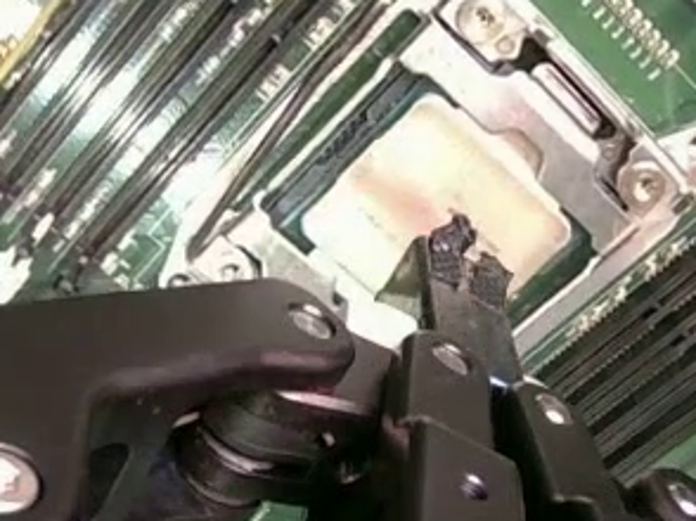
In camera coordinates, the spot at x=578, y=114 has a depth of 17.7 centimeters.
Between the spot at x=110, y=496 and the spot at x=680, y=462, the one more in the foreground is the spot at x=110, y=496.
The photo places the spot at x=22, y=188 at a depth of 18.6 centimeters.
The direct distance between the spot at x=351, y=195 and the spot at x=680, y=462 works out to 10.5 centimeters.
The distance of the spot at x=110, y=496 from the spot at x=22, y=188 is about 10.5 centimeters.
